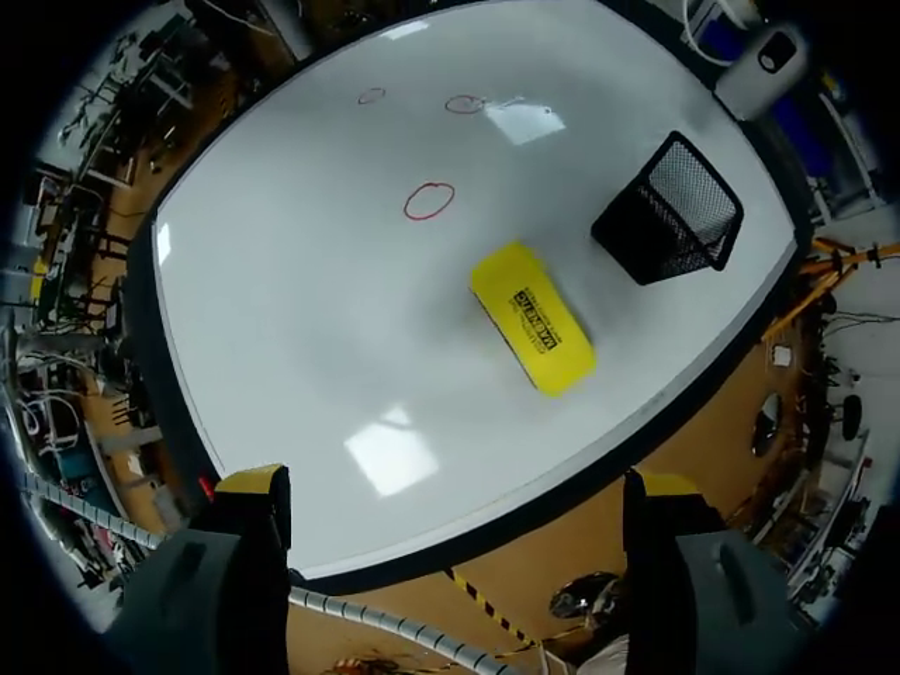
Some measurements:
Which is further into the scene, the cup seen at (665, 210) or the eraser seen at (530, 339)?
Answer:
the eraser
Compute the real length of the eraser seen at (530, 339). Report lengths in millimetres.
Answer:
111 mm
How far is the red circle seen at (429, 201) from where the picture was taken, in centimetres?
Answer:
23.0 cm
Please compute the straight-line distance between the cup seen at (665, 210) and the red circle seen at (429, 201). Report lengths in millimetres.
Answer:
182 mm
